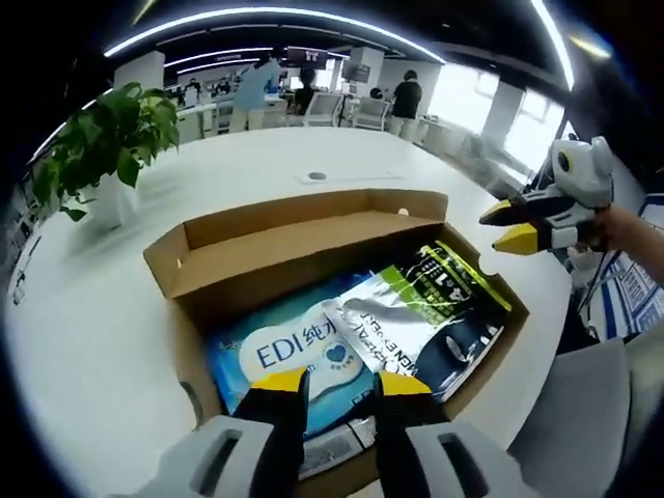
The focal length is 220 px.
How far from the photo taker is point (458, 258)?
218 millimetres

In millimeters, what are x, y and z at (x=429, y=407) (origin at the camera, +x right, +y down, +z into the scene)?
(35, 55, 71)

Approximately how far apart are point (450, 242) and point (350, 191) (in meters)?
0.180

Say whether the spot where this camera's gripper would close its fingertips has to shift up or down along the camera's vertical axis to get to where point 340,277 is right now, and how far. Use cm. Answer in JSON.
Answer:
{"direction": "up", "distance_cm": 4.4}

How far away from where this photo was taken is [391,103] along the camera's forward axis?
8.004 feet

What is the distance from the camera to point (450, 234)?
23.8 cm

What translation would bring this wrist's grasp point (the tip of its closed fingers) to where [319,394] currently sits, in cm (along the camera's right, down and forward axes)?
(-1.5, 4.3, 2.1)

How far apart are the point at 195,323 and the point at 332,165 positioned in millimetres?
508

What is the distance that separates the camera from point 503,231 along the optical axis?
1.581 feet

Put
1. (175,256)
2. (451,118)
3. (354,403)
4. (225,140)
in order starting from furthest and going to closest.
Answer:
(451,118)
(225,140)
(175,256)
(354,403)

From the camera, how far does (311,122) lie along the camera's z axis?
200.6 centimetres

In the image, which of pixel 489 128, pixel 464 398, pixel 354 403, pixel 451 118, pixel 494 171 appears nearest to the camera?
pixel 464 398

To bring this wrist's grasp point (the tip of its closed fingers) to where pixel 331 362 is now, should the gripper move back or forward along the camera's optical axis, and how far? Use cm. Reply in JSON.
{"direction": "forward", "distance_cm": 3.6}

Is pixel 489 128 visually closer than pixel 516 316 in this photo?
No

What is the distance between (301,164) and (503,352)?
1.838 feet

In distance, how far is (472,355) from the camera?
0.149 metres

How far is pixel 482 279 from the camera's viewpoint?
0.202 meters

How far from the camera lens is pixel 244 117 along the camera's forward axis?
6.118 ft

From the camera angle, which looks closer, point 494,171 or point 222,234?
point 222,234

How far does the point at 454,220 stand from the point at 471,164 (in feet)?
14.428

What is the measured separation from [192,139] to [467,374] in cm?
320.0

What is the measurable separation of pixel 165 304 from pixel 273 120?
9.421ft

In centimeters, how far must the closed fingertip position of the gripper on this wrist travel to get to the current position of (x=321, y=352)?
4.5

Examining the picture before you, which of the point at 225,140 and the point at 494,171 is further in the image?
the point at 494,171

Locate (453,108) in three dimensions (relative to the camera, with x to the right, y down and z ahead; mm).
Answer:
(2410, -3518, 3302)

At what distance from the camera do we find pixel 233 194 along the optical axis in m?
0.375

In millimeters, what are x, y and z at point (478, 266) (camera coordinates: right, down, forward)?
(153, -5, 212)
